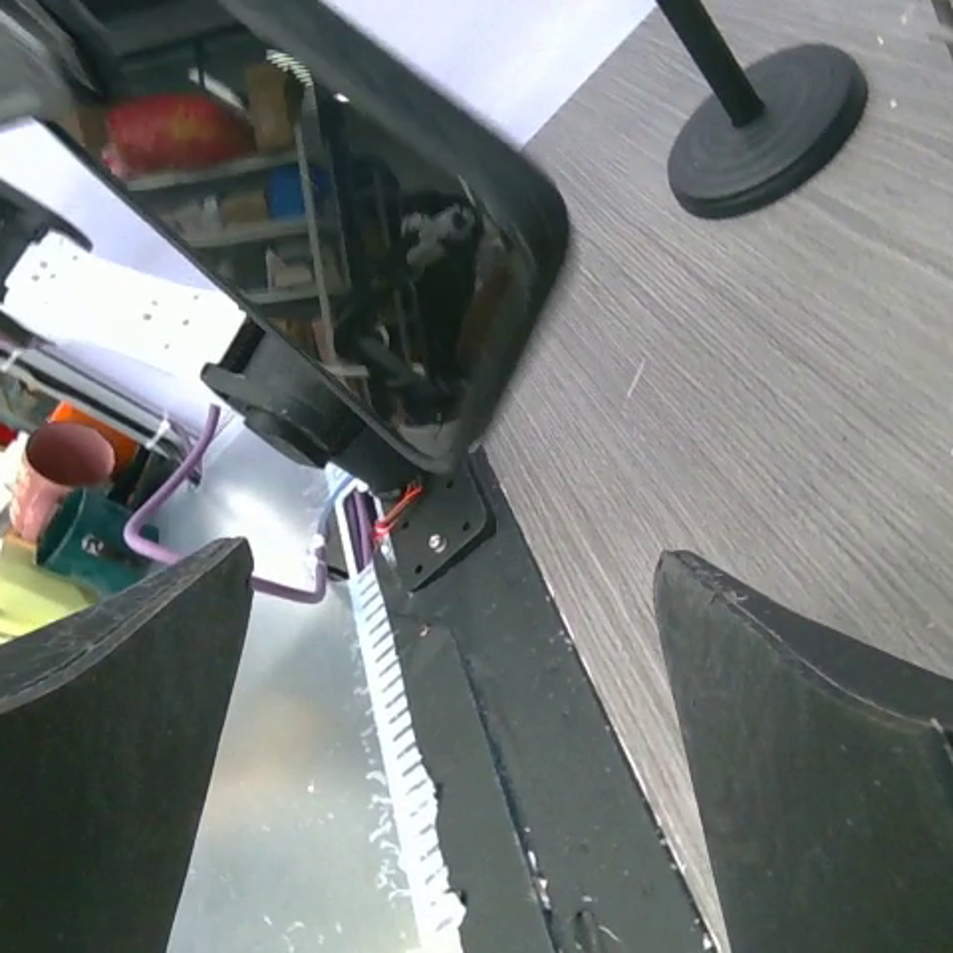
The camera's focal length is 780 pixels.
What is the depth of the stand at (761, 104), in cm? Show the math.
Real size ≈ 9.6 cm
Edge pixels: (700, 108), (866, 99)
Size in the image = sqrt((866 - 700)^2 + (108 - 99)^2) = 166 px
Distance from the camera = focal length * real size / size in the image = 780 * 9.6 / 166 = 45.1 cm
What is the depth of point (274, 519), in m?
0.634
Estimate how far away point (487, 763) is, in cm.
36.6
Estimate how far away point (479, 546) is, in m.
0.448
